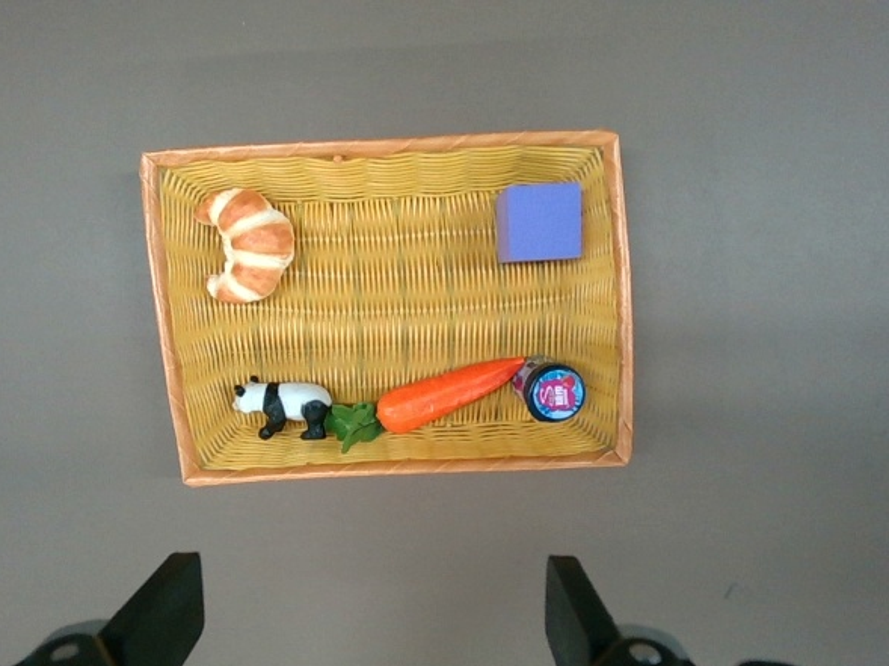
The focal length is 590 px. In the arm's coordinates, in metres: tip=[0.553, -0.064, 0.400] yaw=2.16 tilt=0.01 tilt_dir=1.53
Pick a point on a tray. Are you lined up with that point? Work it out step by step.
Tray: pixel (394, 295)
Spot straight below the gripper: (397, 400)
Error right in the picture: about -0.002 m
Error up in the picture: about 0.095 m
Picture right, in the arm's axes = (cos(yaw), sin(yaw)) = (cos(2.16), sin(2.16)) = (-0.556, 0.831)
Picture up, in the arm's axes = (-sin(yaw), cos(yaw)) = (-0.831, -0.556)
Move = error right * picture right + error up * picture up = -0.002 * (-0.556, 0.831) + 0.095 * (-0.831, -0.556) = (-0.078, -0.054) m
New position = tip + move = (0.553, -0.064) + (-0.078, -0.054) = (0.475, -0.118) m
Distance to move = sqrt((-0.078)^2 + (-0.054)^2) = 0.095 m
Lined up (within 0.02 m)? 0.095 >= 0.02, so no
